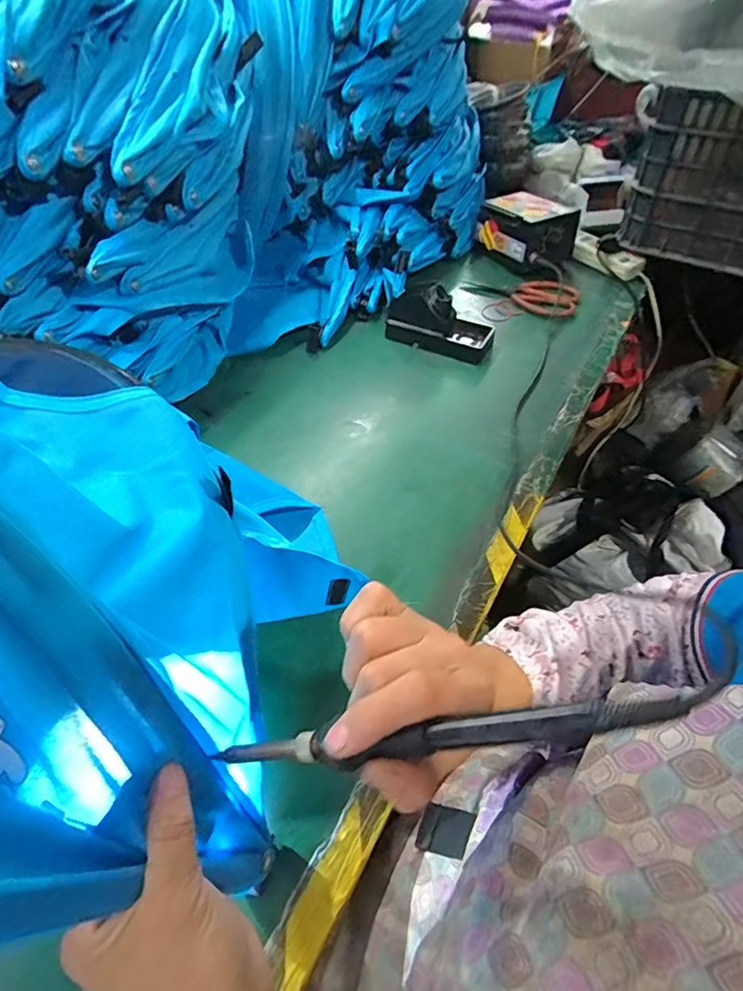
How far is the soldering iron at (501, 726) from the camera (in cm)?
21.0
